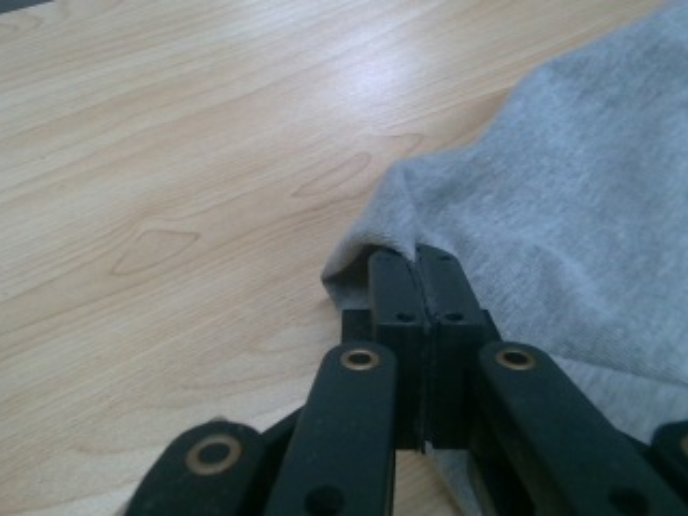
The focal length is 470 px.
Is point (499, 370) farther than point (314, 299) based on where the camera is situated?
No

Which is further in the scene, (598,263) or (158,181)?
(158,181)

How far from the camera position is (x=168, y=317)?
152 millimetres

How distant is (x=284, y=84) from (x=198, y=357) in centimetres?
13.2

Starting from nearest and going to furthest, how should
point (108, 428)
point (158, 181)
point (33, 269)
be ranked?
point (108, 428) → point (33, 269) → point (158, 181)

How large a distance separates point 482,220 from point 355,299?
0.057 metres

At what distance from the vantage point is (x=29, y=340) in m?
0.148

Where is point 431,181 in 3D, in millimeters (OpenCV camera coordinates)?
(32, -28, 168)

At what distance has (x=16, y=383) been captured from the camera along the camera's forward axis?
0.141 meters

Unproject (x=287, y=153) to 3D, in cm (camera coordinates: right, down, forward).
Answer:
(-2.3, -4.2, 19.1)

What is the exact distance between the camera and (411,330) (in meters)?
0.081

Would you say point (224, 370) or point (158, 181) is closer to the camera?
point (224, 370)

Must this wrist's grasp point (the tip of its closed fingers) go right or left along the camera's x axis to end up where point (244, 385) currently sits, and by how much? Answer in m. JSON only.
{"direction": "left", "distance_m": 0.044}

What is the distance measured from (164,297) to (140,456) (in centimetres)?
4.9

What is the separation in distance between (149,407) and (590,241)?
152 millimetres

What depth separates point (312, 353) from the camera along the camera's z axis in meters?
0.145

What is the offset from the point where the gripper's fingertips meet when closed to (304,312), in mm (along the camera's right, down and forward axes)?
(-27, 10, 39)

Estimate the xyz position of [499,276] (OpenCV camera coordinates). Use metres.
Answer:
(0.051, 0.006, 0.150)

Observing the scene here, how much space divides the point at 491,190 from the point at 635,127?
0.215ft

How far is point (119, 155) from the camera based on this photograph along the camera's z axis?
191 millimetres

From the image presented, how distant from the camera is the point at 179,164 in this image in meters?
0.189

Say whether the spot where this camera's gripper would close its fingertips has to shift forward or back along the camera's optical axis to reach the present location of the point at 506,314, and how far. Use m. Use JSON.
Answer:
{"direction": "forward", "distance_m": 0.027}

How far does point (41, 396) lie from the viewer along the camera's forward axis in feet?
0.456

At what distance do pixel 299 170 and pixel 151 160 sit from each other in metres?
0.060

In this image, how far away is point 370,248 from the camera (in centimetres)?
12.8

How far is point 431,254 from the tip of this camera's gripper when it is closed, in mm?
12

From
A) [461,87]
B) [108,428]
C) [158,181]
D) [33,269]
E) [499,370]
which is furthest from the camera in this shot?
[461,87]
